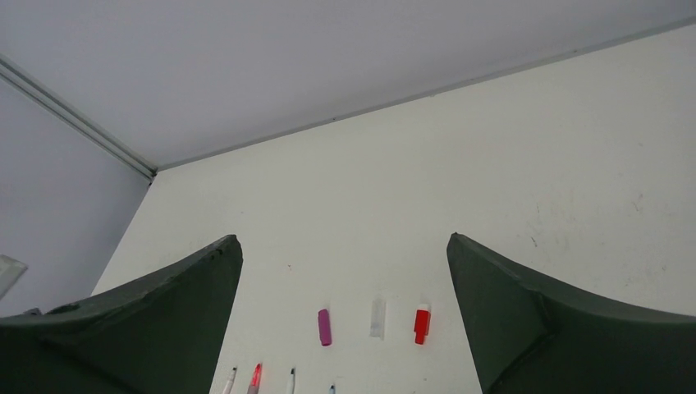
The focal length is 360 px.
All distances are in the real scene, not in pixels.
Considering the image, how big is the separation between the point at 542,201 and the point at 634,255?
0.099 meters

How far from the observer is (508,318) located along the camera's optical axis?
94 millimetres

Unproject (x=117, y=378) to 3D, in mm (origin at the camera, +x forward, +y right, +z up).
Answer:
(70, -46, -35)

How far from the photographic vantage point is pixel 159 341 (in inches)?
3.33

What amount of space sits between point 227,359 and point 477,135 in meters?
0.458

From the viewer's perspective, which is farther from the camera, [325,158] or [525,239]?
[325,158]

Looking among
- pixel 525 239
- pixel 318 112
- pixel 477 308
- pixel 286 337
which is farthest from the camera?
pixel 318 112

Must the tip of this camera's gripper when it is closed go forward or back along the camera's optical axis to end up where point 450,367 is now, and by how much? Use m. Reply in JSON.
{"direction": "forward", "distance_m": 0.197}

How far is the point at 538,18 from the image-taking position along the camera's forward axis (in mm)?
466

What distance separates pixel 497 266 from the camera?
0.104 meters

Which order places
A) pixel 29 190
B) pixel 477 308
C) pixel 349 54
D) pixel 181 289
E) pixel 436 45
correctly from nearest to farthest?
pixel 181 289 → pixel 477 308 → pixel 436 45 → pixel 349 54 → pixel 29 190

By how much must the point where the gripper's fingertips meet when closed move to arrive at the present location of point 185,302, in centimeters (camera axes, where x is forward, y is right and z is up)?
(-5.2, -4.4, -1.1)

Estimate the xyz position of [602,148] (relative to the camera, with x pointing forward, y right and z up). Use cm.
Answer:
(40.4, 29.1, 6.0)

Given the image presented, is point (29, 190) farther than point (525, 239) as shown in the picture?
Yes

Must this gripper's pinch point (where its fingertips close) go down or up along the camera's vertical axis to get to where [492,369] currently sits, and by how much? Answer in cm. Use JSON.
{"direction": "down", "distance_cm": 3.3}

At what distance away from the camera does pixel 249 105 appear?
68.5cm

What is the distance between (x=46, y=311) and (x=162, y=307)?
887 mm

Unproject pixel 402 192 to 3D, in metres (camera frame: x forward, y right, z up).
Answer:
(0.498, 0.076, 0.011)

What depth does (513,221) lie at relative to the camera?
1.320 ft

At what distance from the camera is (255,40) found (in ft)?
1.851

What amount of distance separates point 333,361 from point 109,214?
0.735m

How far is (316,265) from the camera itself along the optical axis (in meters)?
0.491

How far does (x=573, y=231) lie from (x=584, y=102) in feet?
0.625

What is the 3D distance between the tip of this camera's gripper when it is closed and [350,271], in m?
0.321

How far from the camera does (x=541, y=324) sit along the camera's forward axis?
0.079 m

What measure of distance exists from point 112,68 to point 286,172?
0.386 m

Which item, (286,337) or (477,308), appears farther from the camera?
(286,337)
